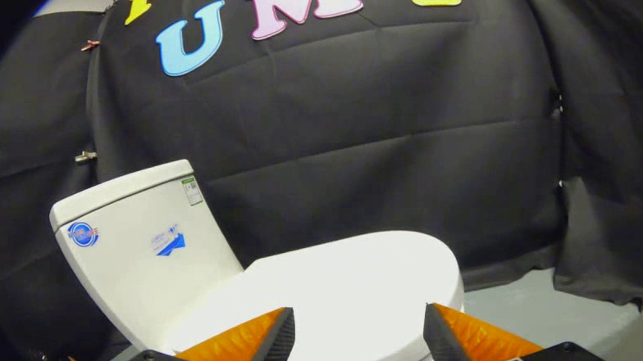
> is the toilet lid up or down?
Down
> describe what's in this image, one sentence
A white toilet with stickers on its tank stands in front of a black sheet decorated with colorful letters, with orange and black gripper fingers at the bottom of the view.
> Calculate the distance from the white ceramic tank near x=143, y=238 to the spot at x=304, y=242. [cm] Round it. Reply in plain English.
The 3D distance between the white ceramic tank near x=143, y=238 and the spot at x=304, y=242 comes to 54 cm.
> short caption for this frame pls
White toilet against black sheeting
